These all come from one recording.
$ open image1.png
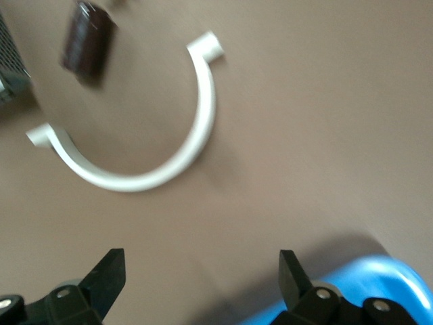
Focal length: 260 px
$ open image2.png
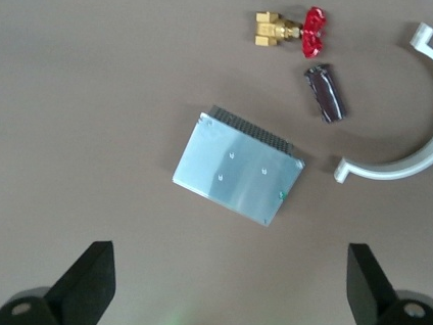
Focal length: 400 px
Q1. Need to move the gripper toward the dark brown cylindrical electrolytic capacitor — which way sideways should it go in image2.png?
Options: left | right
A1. right

